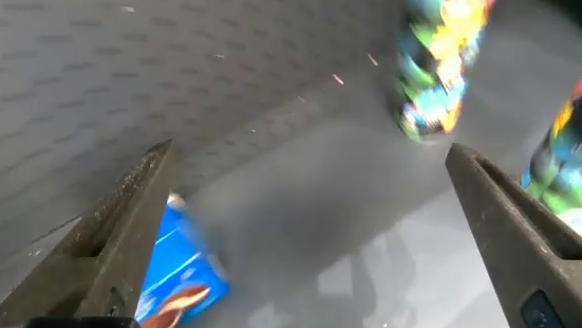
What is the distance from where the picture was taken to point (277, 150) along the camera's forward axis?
419 mm

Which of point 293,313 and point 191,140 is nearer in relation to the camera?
point 293,313

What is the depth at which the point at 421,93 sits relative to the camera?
13.37 inches

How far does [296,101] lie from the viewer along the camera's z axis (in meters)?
0.415

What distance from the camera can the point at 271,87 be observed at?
387 mm

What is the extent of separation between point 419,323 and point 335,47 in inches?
11.65

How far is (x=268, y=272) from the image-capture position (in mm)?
332

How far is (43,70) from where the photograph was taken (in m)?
0.254

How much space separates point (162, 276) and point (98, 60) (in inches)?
6.93

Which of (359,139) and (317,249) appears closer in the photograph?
(317,249)

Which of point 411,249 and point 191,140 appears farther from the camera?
point 191,140

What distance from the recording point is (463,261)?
307mm

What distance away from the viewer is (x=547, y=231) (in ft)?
0.288

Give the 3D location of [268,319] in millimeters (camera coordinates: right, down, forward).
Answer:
(-20, 140, 307)

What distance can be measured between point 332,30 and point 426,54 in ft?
0.378

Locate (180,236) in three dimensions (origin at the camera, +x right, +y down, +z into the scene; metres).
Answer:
(-0.092, 0.060, 0.284)

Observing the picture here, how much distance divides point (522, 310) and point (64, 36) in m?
0.301
